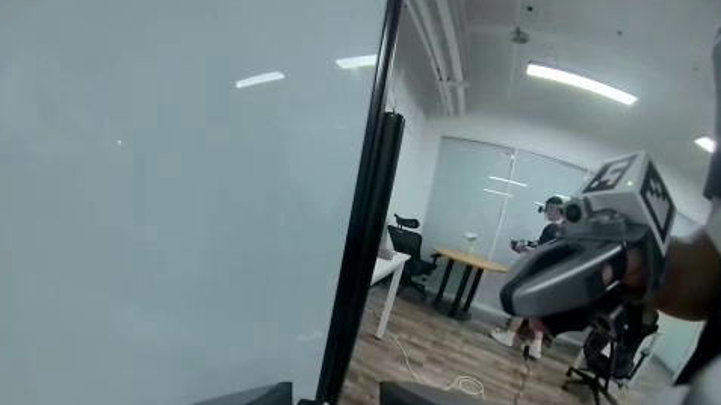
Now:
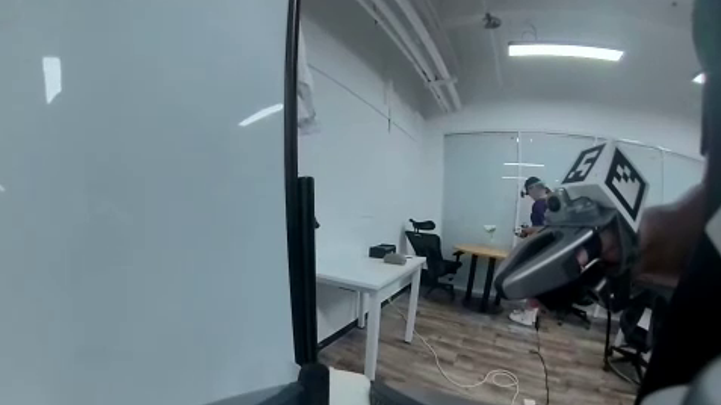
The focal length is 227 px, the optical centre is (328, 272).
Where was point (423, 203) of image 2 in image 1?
[409, 200]
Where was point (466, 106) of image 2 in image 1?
[468, 113]
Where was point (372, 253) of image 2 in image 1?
hidden
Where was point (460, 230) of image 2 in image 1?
[441, 233]
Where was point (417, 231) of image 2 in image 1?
[401, 228]
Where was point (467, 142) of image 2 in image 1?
[464, 149]
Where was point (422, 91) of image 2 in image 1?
[431, 88]
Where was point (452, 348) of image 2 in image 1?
[422, 349]
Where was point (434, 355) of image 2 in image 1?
[404, 355]
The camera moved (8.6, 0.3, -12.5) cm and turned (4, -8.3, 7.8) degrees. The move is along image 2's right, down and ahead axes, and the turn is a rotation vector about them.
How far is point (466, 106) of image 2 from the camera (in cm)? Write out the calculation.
Match in image 1: (468, 113)
Lens distortion: too large to triangulate
Estimated depth ≈ 261.1 cm
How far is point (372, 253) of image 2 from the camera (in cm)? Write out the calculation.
Match in image 1: hidden, so can't triangulate
Estimated depth ≈ 182.0 cm
